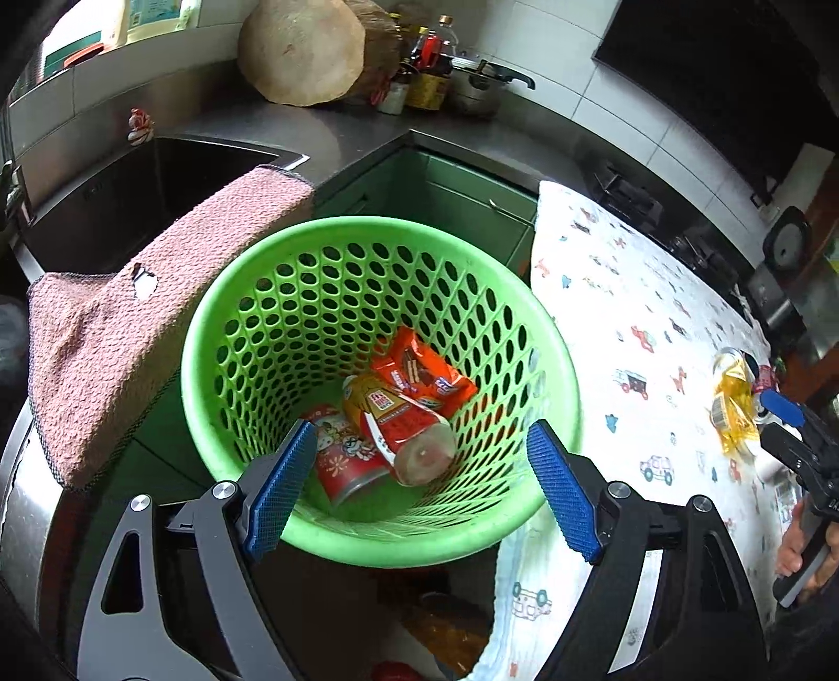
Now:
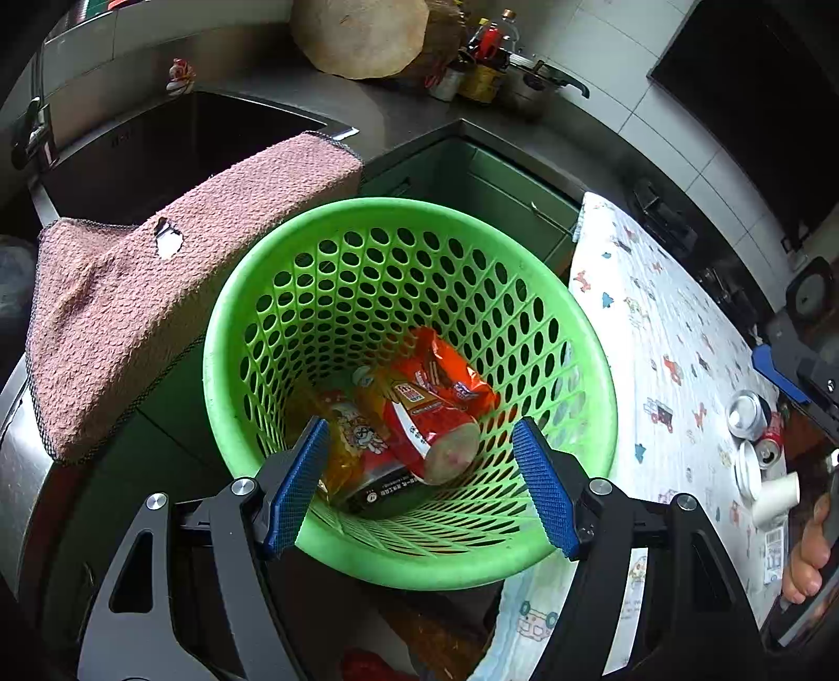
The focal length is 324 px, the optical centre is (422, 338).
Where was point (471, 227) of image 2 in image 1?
[416, 233]
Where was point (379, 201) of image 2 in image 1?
[326, 222]
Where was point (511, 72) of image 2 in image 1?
[456, 75]
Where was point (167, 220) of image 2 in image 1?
[141, 265]
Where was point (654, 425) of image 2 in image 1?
[626, 394]
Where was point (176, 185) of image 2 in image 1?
[147, 229]
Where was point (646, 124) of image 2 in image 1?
[598, 106]
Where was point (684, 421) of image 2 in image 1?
[661, 387]
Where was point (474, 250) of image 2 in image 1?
[422, 253]
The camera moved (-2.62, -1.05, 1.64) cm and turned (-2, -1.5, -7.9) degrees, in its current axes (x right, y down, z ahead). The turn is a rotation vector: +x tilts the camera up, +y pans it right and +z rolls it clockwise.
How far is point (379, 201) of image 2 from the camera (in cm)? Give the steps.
In image 1: (326, 222)
Lens distortion: too large to triangulate
Depth by eye ≈ 23.1 cm
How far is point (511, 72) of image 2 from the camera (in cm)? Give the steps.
In image 1: (456, 75)
Lens distortion: too large to triangulate
Depth by eye ≈ 62.1 cm
